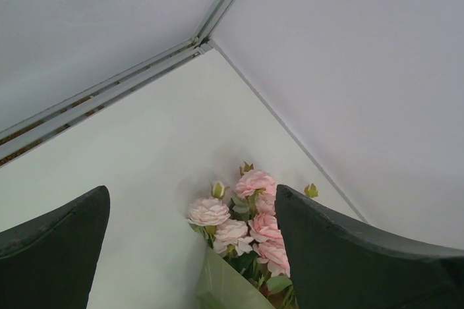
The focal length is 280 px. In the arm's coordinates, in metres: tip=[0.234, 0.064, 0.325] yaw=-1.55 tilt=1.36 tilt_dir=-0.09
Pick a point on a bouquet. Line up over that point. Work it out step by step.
Bouquet: at (244, 286)
Spot straight below the gripper: (93, 257)
Gap right in the image ≈ 0.207 m
Gap up in the image ≈ -0.039 m
Image right, in the arm's axes = (cos(yaw), sin(yaw)) = (cos(-1.55), sin(-1.55)) = (0.021, -1.000)
Image up, in the arm's axes = (-sin(yaw), cos(yaw)) = (1.000, 0.021)
Move = gap right · image right + gap up · image up = 0.207 · (0.021, -1.000) + (-0.039) · (1.000, 0.021) = (-0.035, -0.208) m
New position = tip + move = (0.234, 0.064) + (-0.035, -0.208) = (0.199, -0.144) m
Length of the move = √((-0.035)² + (-0.208)²) = 0.211 m
Lined up already (within 0.02 m)? 0.211 ≥ 0.02, so no
